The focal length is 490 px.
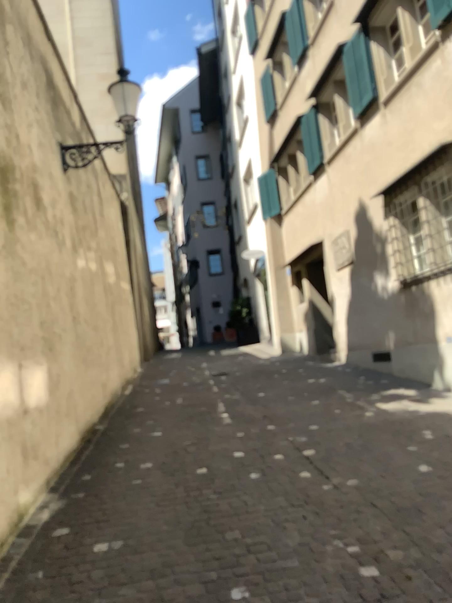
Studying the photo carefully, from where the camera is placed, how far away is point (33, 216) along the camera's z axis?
4699 millimetres

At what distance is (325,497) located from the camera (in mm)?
3600

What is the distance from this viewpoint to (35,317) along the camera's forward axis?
439 centimetres

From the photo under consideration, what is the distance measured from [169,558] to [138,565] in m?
0.18

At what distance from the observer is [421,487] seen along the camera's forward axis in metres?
3.59

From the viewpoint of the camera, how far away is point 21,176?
455 centimetres

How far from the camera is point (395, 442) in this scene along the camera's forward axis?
4.60 meters

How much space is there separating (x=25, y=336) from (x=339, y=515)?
2.81 m

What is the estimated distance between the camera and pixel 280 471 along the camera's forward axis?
4188 mm

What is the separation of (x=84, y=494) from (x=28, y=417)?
0.78 metres

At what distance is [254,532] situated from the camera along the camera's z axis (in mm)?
3152

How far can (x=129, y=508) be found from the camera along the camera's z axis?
3.66 meters

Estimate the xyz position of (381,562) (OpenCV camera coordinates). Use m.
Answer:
(0.84, 1.43, 2.69)

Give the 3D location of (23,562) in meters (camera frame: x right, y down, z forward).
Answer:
(-1.23, 1.59, 2.98)

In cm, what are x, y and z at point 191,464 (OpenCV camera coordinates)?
(-33, 150, 452)
